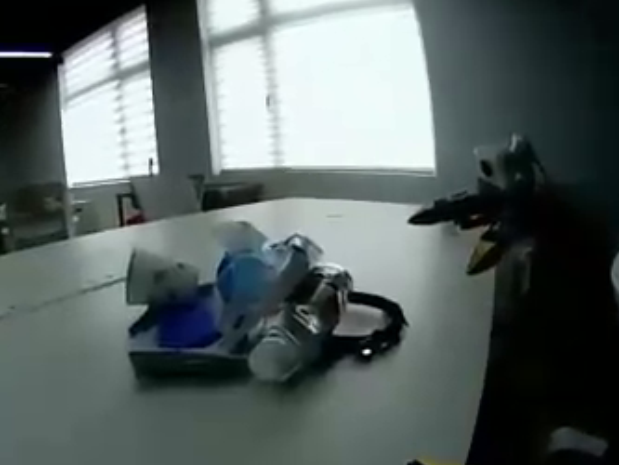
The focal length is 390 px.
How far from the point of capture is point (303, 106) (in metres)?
2.737

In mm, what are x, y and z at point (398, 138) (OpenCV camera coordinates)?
(602, -604, 2472)

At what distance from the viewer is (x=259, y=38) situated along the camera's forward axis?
2.783m

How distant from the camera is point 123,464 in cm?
19.9

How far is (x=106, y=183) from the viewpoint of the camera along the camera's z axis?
3836 mm

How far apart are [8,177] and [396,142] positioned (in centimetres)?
549.0

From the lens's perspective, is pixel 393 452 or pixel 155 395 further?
pixel 155 395

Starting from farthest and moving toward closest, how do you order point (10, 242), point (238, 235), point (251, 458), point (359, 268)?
point (10, 242) > point (359, 268) > point (238, 235) > point (251, 458)

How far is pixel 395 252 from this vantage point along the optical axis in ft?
2.722

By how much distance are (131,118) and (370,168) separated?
2453 millimetres

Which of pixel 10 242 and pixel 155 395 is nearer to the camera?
pixel 155 395

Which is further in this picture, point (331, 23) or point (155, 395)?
point (331, 23)

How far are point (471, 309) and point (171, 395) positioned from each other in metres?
0.395

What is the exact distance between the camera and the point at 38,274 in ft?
2.166

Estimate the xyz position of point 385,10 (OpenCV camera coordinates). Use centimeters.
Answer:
(61.3, -146.5, 231.4)

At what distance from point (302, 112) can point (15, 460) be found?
2.772m

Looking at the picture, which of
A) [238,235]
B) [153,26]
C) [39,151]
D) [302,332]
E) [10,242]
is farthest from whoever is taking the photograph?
[39,151]

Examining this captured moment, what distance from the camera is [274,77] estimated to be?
110.13 inches

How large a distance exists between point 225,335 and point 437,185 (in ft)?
7.353

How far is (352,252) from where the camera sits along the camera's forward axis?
0.824m

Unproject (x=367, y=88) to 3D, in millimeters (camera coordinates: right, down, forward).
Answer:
(430, -948, 2498)

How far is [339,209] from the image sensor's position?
62.66 inches

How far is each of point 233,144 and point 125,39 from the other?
1807mm
